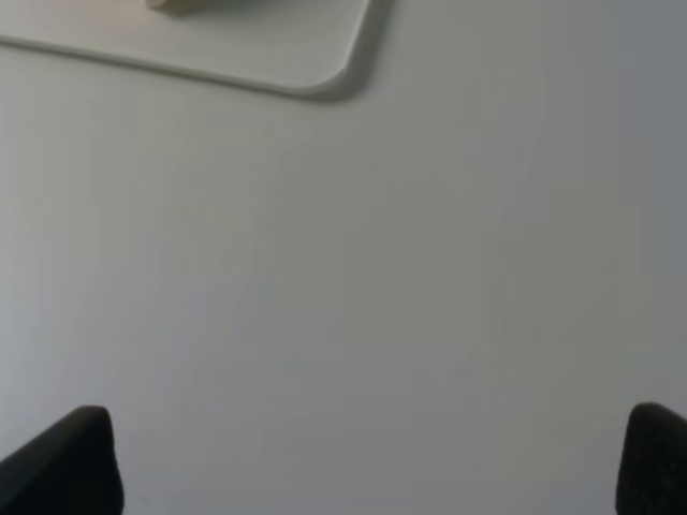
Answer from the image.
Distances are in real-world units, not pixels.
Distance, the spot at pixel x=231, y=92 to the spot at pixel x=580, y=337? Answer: 28.7 centimeters
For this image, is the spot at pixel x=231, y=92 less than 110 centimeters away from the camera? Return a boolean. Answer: true
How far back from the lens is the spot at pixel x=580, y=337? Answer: 37.3 centimeters
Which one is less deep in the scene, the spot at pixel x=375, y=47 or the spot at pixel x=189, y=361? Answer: the spot at pixel x=189, y=361
